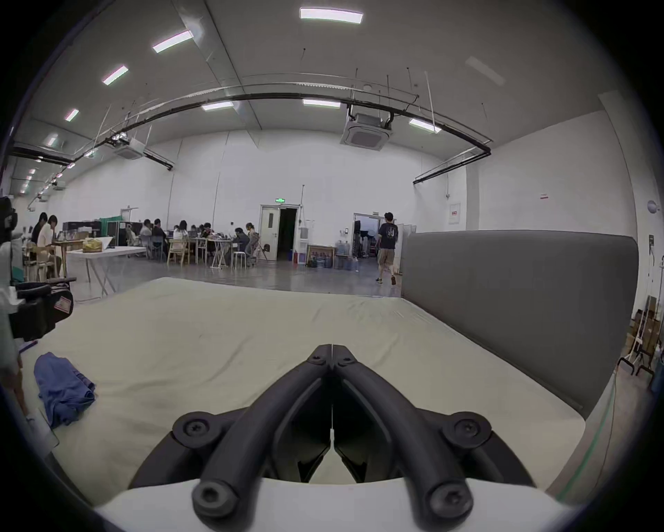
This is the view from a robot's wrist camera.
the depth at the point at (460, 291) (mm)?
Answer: About 856mm from the camera.
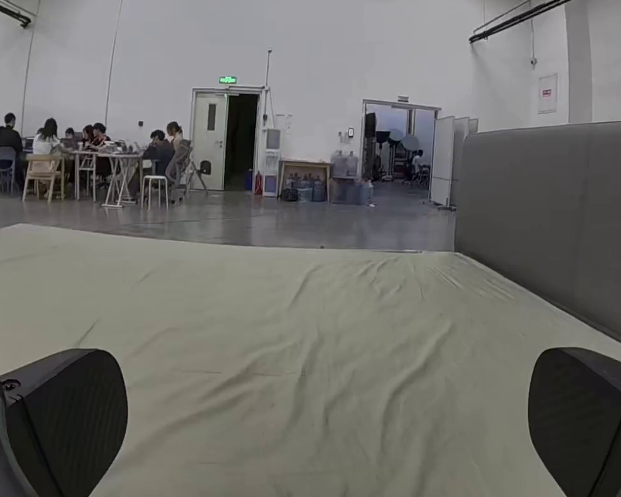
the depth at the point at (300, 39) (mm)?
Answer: About 7067mm from the camera.
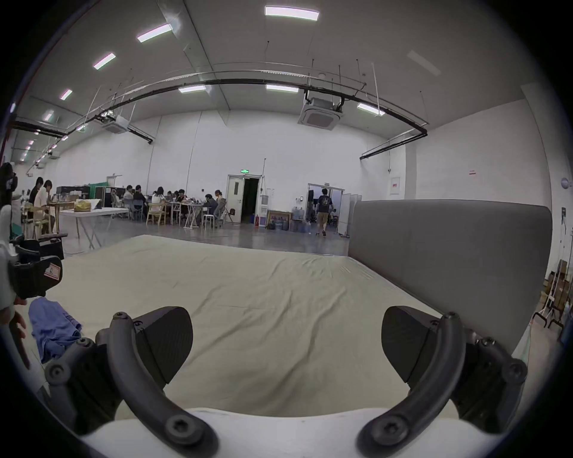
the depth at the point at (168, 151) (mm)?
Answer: About 6805mm from the camera.
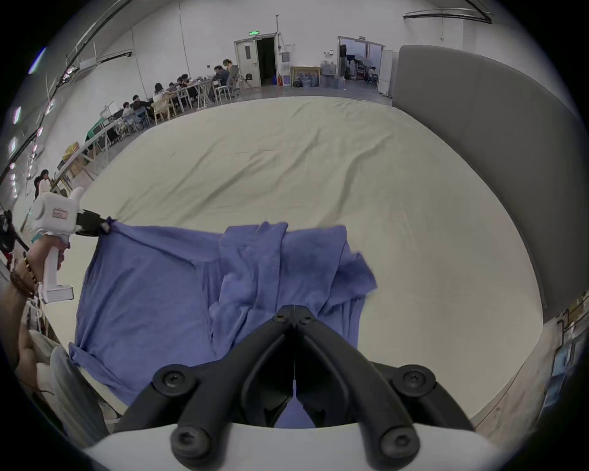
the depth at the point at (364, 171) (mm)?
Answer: About 359mm from the camera.
